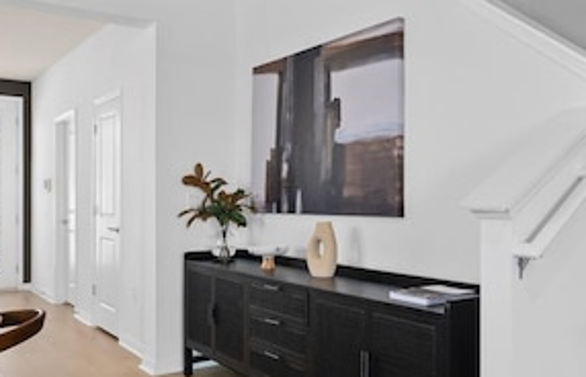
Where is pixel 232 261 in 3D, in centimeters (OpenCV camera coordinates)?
(-39, 50, 455)

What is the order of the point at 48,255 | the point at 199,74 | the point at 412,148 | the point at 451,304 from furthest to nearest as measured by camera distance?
the point at 48,255 → the point at 199,74 → the point at 412,148 → the point at 451,304

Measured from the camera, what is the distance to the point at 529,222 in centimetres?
211

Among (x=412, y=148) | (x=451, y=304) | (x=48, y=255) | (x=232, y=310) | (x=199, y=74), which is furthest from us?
(x=48, y=255)

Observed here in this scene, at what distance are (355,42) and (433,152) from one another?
91 centimetres

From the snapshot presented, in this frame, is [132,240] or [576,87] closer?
[576,87]

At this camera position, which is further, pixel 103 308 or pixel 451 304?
pixel 103 308

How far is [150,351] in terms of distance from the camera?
15.5 feet

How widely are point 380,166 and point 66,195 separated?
4867 mm

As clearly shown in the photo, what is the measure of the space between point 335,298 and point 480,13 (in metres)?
1.48

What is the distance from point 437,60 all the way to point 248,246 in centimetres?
219

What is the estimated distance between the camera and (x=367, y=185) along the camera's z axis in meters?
3.60

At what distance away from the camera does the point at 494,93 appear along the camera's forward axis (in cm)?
286

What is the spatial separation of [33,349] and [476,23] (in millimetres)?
4304

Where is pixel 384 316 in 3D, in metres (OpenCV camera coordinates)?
(0.40, 0.55, 2.79)

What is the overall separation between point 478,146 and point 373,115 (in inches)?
30.8

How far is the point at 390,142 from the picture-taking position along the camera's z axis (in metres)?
3.46

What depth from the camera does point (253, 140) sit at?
15.5 ft

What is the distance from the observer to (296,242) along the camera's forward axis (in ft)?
14.0

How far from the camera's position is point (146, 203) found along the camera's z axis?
16.0 feet

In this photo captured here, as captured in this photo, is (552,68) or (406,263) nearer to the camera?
(552,68)

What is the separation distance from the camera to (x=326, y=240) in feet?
11.9

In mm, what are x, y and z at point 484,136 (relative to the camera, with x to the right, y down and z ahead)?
(868, -235, 2893)
